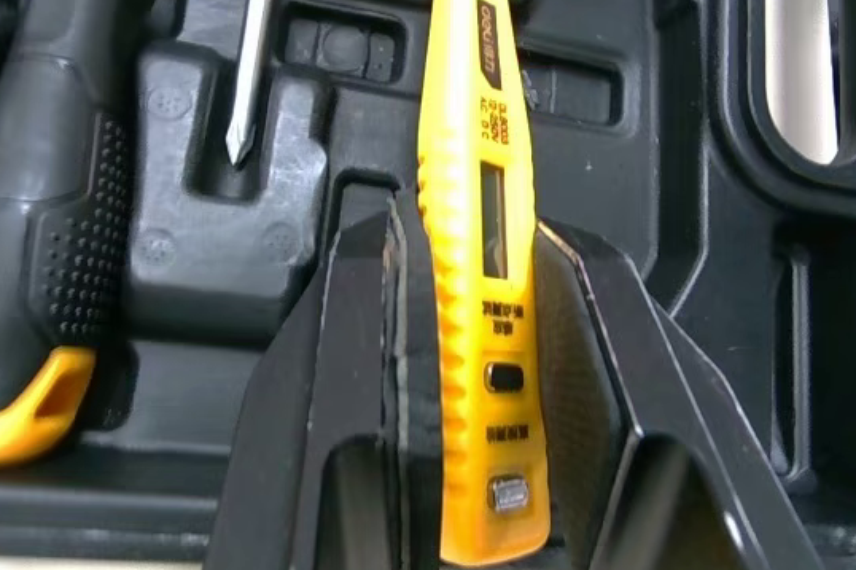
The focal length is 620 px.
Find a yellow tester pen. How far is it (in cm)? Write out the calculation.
Pixel: (474, 175)
Edges: (423, 214), (534, 207)
Apparent size = √((534 - 423)² + (214 - 207)²) = 111 px
Real size ≈ 1.7 cm
Distance from the camera = focal length · real size / apparent size = 620 · 1.7 / 111 = 9.5 cm
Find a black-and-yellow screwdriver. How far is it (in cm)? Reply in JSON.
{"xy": [26, 236], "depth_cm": 8.8}
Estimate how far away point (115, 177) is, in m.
0.097
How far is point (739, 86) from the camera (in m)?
0.122
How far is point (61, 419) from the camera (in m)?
0.088
